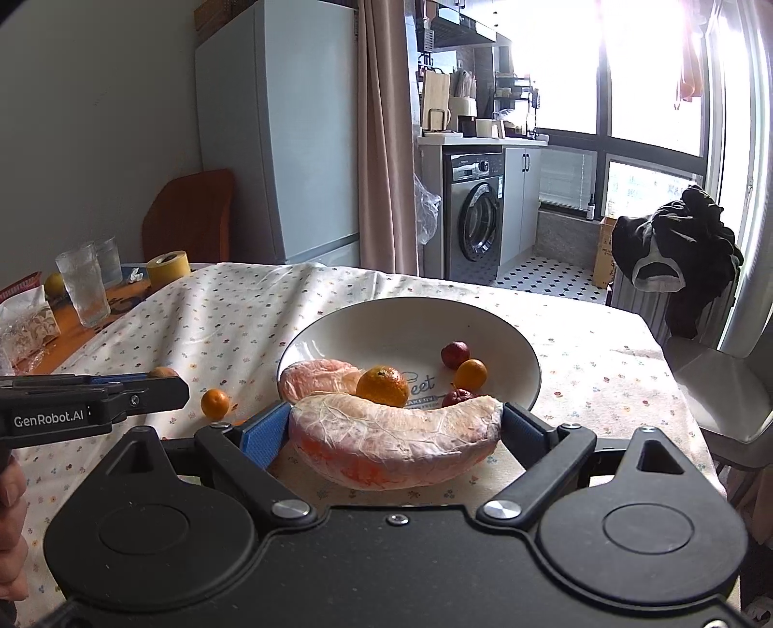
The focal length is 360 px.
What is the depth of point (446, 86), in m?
1.462
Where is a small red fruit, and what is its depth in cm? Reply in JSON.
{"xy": [454, 354], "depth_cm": 30.6}
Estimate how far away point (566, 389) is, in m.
0.286
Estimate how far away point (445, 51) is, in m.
2.033
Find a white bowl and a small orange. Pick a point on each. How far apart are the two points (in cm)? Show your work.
White bowl: at (404, 332), depth ~ 34.9 cm
Small orange: at (382, 384), depth ~ 25.5 cm
Offset across the image ~ 3.8 cm
Depth offset = 34.9 - 25.5 = 9.4 cm
Straight-line distance = sqrt(offset across the image**2 + depth offset**2) = sqrt(3.8**2 + 9.4**2) = 10.1 cm
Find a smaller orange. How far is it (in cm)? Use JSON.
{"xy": [216, 404], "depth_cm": 26.2}
